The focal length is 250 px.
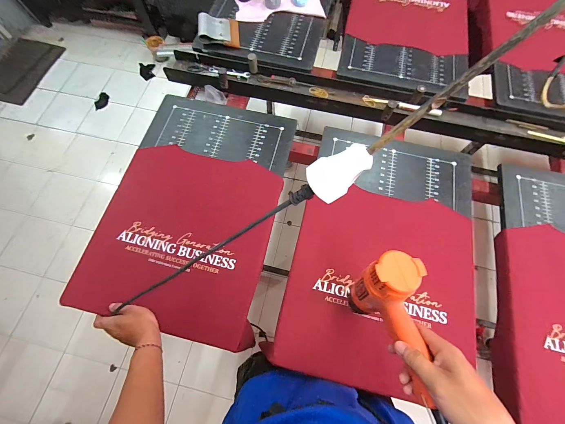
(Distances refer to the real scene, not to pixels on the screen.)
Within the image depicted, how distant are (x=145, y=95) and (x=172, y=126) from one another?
1691mm

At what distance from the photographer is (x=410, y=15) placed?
93.3 cm

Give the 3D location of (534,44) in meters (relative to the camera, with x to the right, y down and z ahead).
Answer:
(0.933, -0.621, 0.923)

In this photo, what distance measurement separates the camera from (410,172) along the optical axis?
25.95 inches

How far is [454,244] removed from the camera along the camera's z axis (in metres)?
0.563

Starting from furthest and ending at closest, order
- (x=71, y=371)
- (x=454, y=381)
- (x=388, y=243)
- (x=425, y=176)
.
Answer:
1. (x=71, y=371)
2. (x=425, y=176)
3. (x=388, y=243)
4. (x=454, y=381)

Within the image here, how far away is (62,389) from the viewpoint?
132.4 centimetres

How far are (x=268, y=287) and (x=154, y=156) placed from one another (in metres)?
0.985

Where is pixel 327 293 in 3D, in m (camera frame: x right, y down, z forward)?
(0.099, 0.180, 0.550)

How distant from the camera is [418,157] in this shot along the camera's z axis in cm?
67.5

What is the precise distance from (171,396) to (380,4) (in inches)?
77.99

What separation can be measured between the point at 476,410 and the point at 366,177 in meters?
0.501

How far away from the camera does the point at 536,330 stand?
1.726 feet

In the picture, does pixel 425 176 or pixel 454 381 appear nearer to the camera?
pixel 454 381

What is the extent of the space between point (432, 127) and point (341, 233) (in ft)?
1.489

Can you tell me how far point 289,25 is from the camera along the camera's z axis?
869 mm

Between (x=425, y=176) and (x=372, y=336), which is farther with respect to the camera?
(x=425, y=176)

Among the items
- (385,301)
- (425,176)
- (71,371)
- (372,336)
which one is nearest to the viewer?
(385,301)

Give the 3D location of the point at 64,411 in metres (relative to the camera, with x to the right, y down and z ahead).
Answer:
(-1.136, 1.040, 1.299)

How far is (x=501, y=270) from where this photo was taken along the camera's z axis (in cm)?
59.3

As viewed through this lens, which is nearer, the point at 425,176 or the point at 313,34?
the point at 425,176

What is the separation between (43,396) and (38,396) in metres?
0.034

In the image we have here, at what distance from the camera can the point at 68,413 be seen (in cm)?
130.8
